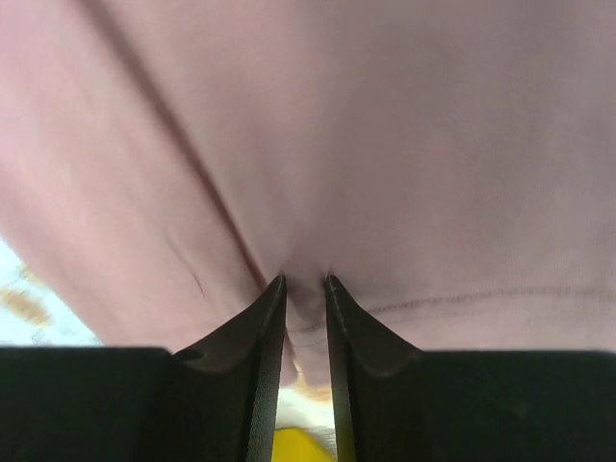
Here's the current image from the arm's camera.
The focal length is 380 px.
the pink cloth @ (199,149) distance along gripper axis ... 2.6 centimetres
left/right shift for the pink cloth @ (199,149) ... Left by 3.6 centimetres
